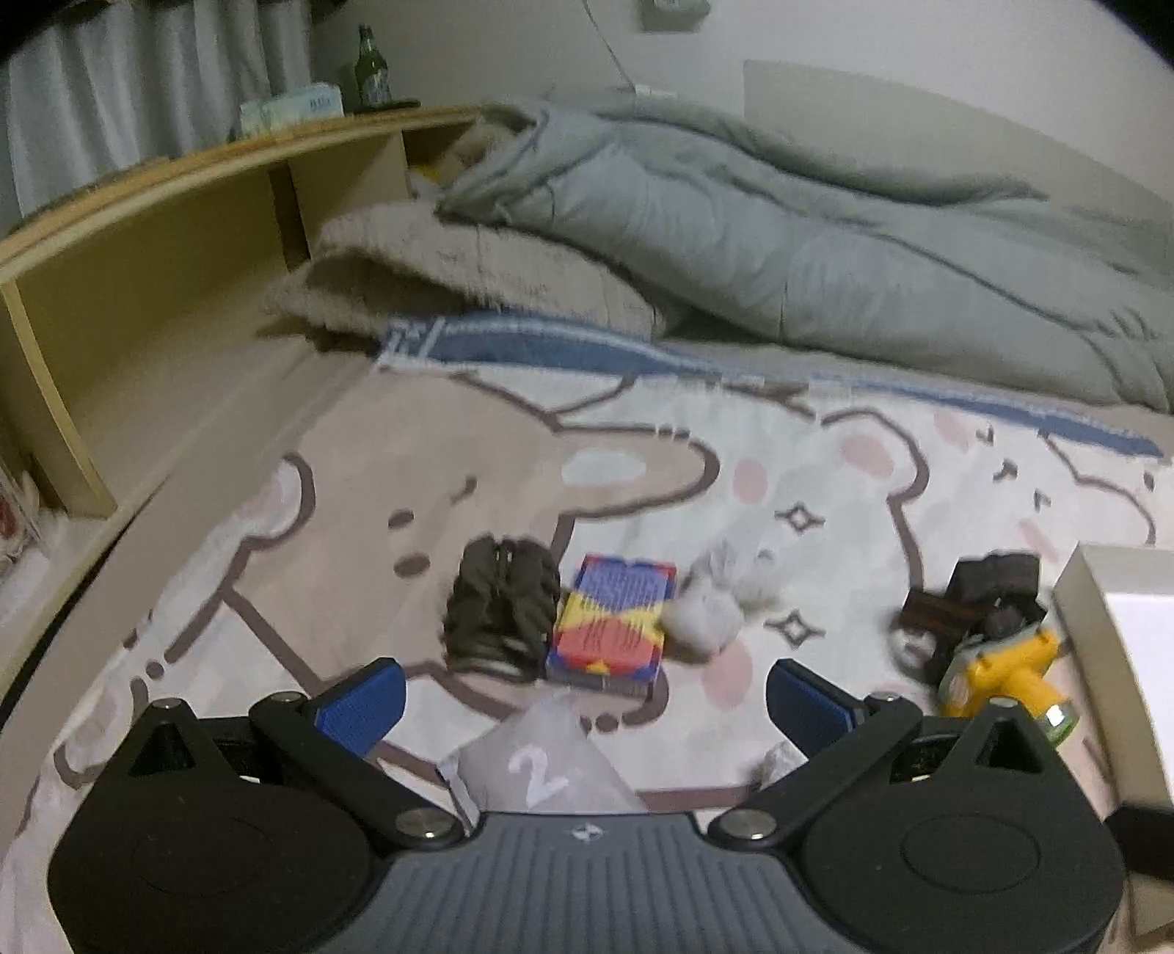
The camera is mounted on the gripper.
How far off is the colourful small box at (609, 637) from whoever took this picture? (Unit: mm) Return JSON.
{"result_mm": 300}
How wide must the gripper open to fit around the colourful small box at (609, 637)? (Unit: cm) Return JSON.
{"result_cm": 5.9}
